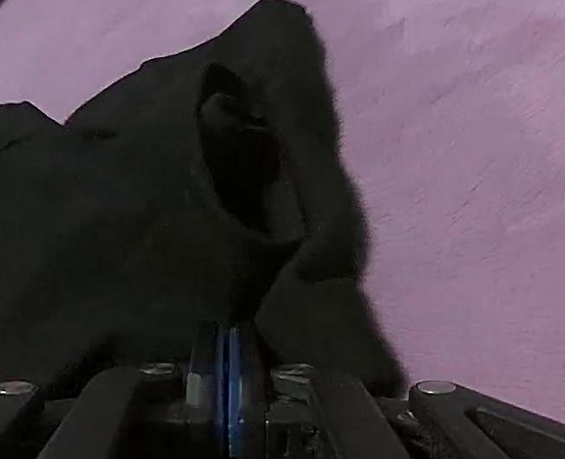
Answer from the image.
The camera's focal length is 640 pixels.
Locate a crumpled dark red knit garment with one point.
I don't see any crumpled dark red knit garment in this image.
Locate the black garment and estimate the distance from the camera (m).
<84, 224>, 0.235 m
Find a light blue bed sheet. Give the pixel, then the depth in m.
I can't see the light blue bed sheet here.
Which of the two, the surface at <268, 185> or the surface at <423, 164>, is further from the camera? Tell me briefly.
the surface at <268, 185>
